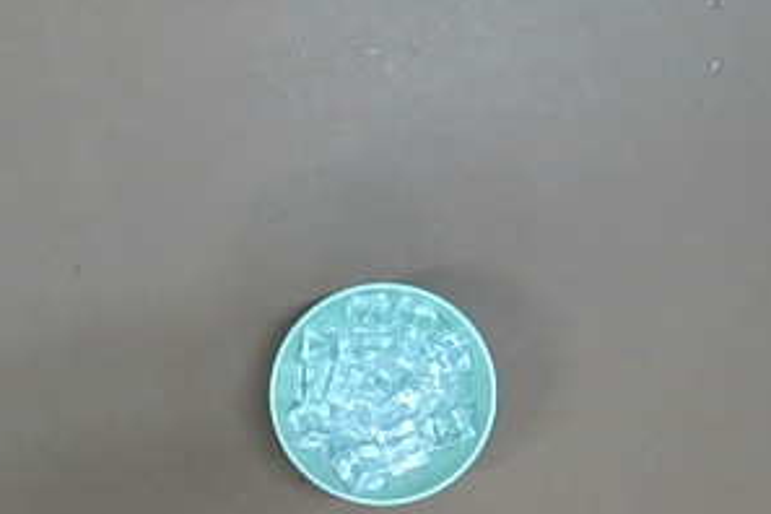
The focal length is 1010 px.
The real-world width of the bowl is close to 136 mm.
Along the camera's viewing axis, the bowl is 607 mm out.
